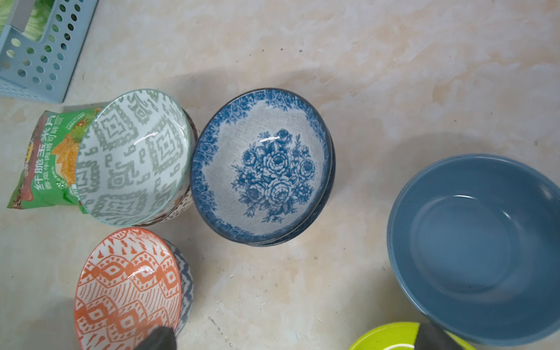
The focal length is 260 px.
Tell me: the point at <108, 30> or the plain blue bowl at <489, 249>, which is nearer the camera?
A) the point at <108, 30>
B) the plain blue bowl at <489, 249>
B
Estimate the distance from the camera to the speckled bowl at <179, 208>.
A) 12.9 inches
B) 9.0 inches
B
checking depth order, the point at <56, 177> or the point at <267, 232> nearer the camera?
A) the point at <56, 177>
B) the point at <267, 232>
B
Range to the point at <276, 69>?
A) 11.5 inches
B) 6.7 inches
A
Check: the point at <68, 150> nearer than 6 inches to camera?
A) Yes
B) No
B
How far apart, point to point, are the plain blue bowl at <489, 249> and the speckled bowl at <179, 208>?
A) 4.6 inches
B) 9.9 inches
B
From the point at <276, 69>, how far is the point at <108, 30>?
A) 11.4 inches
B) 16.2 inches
A
